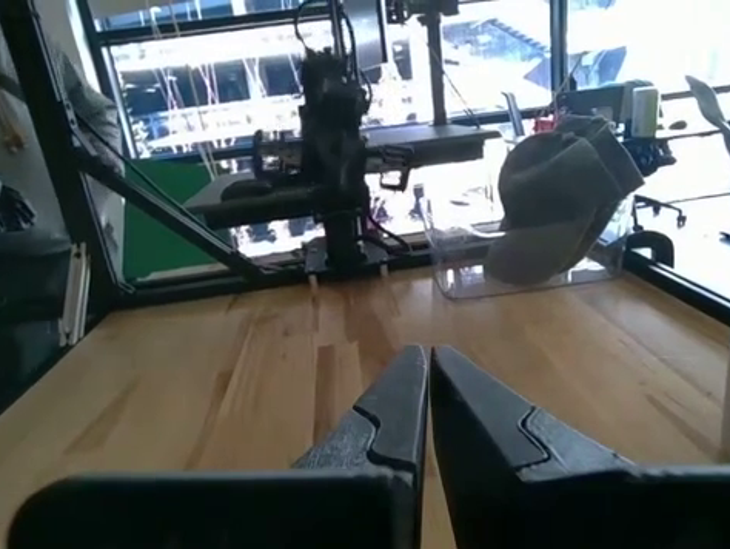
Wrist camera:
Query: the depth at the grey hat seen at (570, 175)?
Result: Roughly 58.3 centimetres.
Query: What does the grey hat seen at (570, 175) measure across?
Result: I'd put it at 14.8 centimetres.
